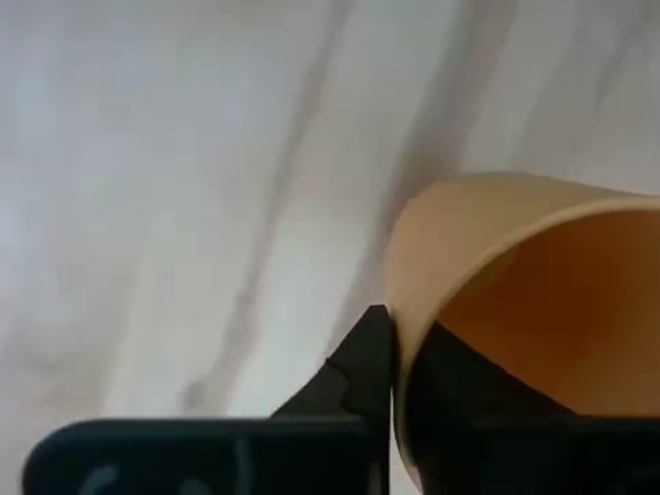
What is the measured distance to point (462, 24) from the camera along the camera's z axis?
17.5 centimetres

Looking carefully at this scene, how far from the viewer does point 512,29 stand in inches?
6.92

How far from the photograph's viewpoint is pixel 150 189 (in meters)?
0.189

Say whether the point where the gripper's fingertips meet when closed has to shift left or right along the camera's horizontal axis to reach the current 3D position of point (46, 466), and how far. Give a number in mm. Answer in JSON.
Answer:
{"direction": "left", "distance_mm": 40}

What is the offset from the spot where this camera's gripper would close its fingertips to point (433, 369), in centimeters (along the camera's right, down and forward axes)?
(0.1, 0.0, -3.6)

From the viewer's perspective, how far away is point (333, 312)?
8.23 inches

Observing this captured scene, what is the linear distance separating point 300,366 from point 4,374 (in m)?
0.136

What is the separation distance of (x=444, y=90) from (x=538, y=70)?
40mm

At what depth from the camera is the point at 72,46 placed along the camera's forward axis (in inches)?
6.80

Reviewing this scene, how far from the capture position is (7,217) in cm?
19.1

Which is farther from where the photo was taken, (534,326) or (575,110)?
(575,110)

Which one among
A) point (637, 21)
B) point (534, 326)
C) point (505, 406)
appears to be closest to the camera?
point (505, 406)

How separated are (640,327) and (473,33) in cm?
12.6

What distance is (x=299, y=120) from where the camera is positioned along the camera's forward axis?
18.4cm

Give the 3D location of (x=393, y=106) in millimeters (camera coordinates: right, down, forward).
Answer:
(27, -58, 183)

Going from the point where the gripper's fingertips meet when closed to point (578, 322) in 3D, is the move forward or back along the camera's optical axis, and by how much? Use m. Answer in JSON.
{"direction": "forward", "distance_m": 0.029}

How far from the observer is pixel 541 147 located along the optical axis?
19.0 cm

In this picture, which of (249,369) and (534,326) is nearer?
(534,326)

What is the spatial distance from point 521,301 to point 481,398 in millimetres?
113

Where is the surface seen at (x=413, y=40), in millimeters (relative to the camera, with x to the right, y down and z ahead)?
(33, -82, 176)

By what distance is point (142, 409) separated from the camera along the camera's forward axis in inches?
8.66

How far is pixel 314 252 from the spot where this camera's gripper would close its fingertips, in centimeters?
9.6

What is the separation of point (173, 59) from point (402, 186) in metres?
0.104

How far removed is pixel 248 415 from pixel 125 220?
11.0 centimetres

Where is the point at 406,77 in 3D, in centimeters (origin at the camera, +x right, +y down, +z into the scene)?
(3.1, -6.9, 18.0)

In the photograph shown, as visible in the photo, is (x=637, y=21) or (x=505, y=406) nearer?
(x=505, y=406)

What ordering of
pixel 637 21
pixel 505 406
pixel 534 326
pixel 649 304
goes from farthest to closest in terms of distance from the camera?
pixel 637 21
pixel 534 326
pixel 649 304
pixel 505 406
